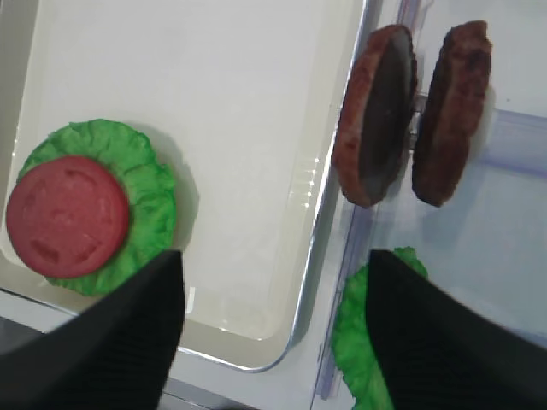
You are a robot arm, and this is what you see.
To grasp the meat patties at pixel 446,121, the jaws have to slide right.
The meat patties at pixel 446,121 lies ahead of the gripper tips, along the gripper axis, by 0.064 m.
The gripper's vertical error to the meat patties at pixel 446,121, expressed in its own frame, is 0.032 m up.
